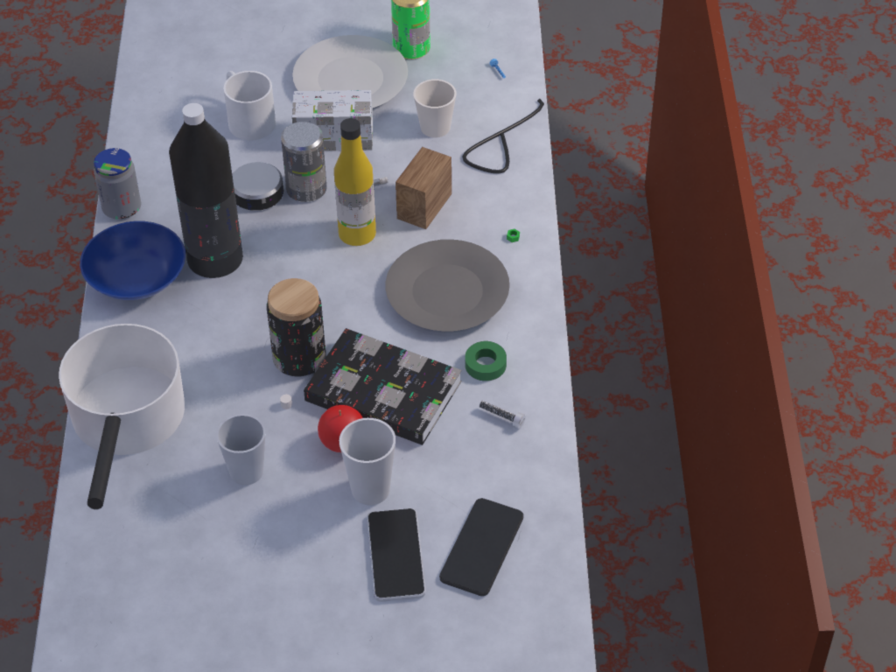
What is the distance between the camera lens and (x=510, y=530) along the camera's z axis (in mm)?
2547

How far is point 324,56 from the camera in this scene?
3197 mm

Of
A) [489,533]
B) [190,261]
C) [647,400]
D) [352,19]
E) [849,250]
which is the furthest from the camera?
[849,250]

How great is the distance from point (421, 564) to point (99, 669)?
44.9 centimetres

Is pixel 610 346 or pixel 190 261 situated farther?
pixel 610 346

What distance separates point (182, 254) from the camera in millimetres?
2854

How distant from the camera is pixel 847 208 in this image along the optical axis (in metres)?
4.018

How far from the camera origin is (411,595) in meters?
2.480

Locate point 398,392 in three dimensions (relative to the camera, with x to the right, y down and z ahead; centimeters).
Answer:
(-7.2, 8.2, 268.6)

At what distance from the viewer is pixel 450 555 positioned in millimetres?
2521

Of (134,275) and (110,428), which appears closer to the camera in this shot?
(110,428)

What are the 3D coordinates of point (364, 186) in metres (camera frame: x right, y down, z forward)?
(-0.128, -0.228, 2.822)

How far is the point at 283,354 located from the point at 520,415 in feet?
1.172

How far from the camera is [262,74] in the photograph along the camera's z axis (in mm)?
3056

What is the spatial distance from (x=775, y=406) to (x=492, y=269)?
52.3 cm

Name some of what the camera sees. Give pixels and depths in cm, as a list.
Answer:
- cup (368, 458): 259.5 cm
- can (257, 185): 295.4 cm

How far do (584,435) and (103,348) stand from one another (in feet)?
3.959

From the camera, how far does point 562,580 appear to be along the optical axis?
250.3 cm
